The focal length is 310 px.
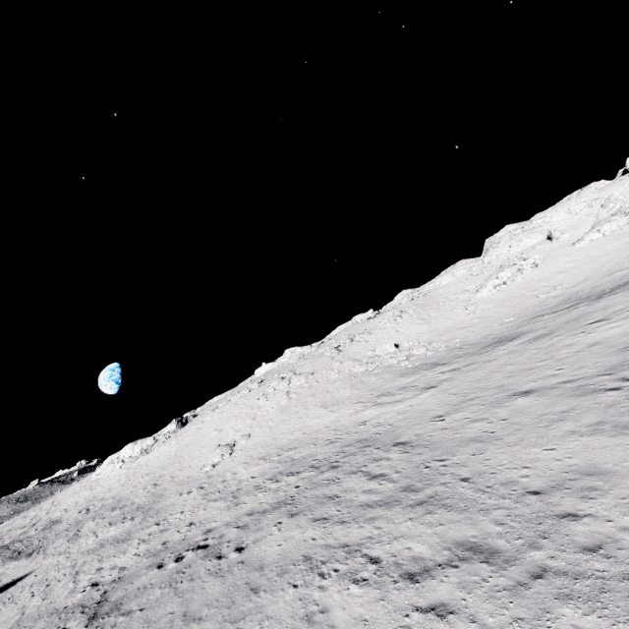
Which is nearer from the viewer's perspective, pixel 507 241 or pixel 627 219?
pixel 627 219

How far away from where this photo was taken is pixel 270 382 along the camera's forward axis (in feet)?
144

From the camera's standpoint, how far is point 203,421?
147 ft

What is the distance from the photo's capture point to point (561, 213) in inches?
2314

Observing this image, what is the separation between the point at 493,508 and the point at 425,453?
4.86 metres

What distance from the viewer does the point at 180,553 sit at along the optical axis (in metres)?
15.2

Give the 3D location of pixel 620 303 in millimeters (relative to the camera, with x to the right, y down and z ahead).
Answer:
(21735, -802, 22328)

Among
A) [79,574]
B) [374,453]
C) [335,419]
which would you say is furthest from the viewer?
[335,419]

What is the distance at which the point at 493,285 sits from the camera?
4584 cm

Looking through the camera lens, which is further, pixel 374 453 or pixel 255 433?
pixel 255 433

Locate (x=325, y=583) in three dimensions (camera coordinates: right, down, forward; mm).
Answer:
(323, 7686, 8992)

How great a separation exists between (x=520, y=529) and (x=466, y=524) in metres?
1.39

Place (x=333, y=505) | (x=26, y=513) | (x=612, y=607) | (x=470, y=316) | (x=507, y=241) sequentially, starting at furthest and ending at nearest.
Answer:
(x=507, y=241) > (x=26, y=513) > (x=470, y=316) > (x=333, y=505) > (x=612, y=607)

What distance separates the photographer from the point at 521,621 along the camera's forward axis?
6.11 metres

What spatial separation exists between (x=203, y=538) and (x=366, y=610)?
11.4 meters

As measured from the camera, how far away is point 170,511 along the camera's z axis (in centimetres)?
2291

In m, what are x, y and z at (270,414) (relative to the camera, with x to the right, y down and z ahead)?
(-4.86, 11.09, 34.97)

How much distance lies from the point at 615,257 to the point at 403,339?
2612 centimetres

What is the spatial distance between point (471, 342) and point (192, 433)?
3608 centimetres

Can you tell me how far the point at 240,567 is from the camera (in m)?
11.6

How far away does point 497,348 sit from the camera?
25828 millimetres

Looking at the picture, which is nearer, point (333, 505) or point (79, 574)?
point (333, 505)

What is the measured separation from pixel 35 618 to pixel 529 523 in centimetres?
2253
